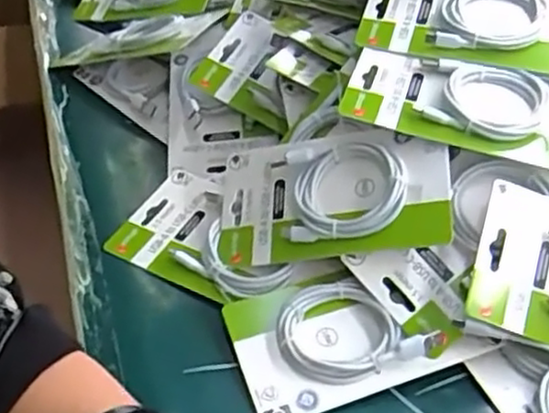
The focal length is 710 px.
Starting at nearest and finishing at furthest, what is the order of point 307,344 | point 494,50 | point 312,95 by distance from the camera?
point 307,344
point 494,50
point 312,95

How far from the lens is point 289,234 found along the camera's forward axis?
52.1 centimetres

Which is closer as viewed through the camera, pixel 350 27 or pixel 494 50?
pixel 494 50

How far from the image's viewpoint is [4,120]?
169.0 cm

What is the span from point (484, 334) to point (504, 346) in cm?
2.3

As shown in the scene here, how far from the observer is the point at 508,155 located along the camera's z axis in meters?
0.495

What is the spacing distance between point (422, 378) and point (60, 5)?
2.230 feet

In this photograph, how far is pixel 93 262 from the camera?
0.553 meters

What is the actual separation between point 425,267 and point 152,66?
16.25 inches

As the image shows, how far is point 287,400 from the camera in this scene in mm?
457

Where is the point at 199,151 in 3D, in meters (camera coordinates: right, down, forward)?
(-0.068, -0.050, 0.656)

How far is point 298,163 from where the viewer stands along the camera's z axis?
540 millimetres

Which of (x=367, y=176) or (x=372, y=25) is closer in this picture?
(x=367, y=176)

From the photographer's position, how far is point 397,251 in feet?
1.632

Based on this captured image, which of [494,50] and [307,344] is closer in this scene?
[307,344]

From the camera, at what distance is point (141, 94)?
0.702 meters

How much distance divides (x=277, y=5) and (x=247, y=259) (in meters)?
0.281

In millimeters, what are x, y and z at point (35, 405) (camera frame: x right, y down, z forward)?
(-102, 85, 312)

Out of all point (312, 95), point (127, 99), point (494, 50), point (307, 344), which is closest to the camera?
point (307, 344)

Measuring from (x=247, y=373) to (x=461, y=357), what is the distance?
146 millimetres

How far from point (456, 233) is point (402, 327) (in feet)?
0.252

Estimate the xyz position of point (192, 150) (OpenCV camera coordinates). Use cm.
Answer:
(-7.5, -5.1, 65.8)

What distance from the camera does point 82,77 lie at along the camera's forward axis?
76.5 cm
